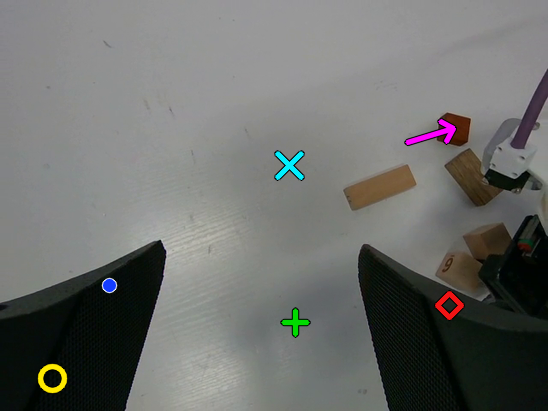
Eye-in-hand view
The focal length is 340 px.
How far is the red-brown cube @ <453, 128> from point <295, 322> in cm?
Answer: 27.6cm
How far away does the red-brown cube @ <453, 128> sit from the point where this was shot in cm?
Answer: 37.5cm
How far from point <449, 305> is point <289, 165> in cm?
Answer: 30.0cm
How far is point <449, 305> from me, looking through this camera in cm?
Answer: 8.0cm
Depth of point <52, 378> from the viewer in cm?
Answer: 7.4cm
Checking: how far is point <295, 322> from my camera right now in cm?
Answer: 34.5cm
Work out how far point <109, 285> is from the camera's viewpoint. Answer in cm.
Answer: 9.9cm
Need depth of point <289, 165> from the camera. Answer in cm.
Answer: 37.0cm
